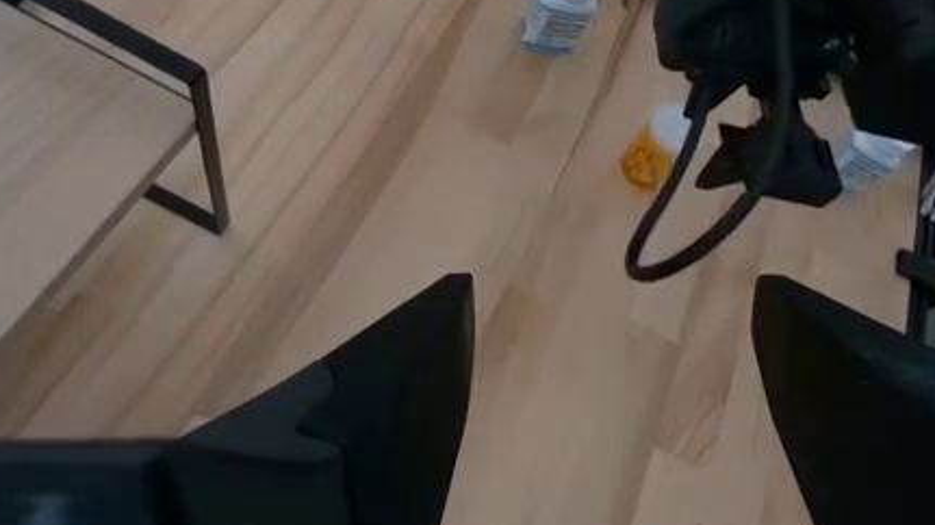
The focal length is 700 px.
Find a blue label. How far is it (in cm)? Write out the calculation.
Position in the image: (558, 24)
Opposite edges: (526, 16), (579, 41)
Span in pixels = √((579 - 526)² + (41 - 16)²) = 59 px
True span ≈ 5.0 cm
Depth = focal length · true span / span in pixels = 700 · 5.0 / 59 = 59.3 cm
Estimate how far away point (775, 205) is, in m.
0.63
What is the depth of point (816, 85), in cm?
40.9
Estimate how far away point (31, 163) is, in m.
0.29
